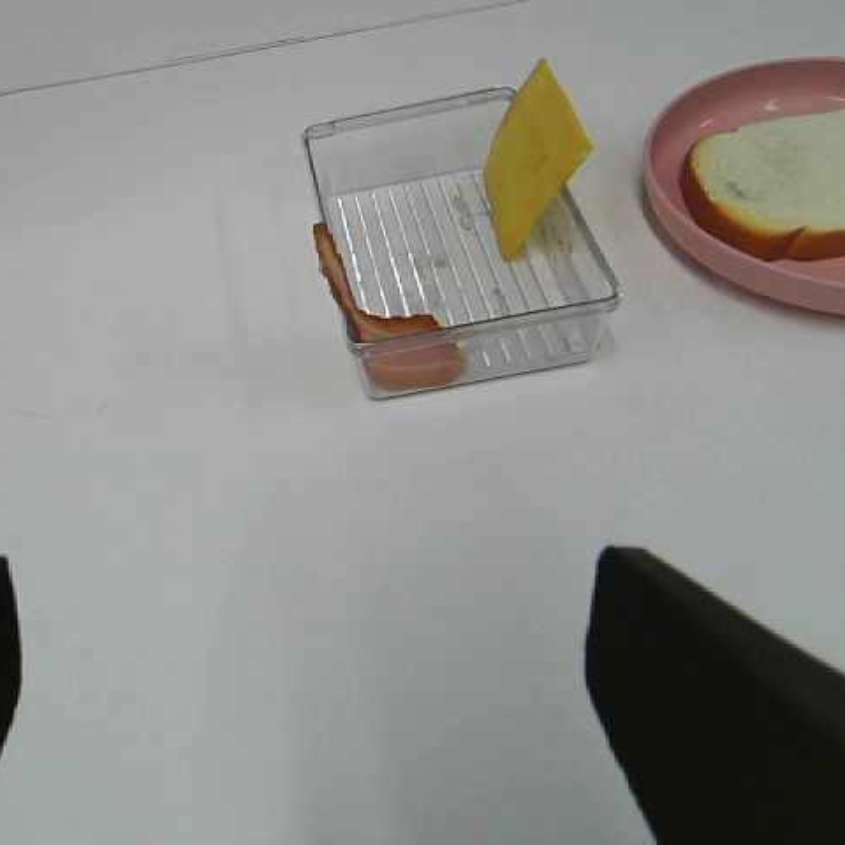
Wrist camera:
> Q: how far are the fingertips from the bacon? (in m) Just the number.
0.318
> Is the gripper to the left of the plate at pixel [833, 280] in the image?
yes
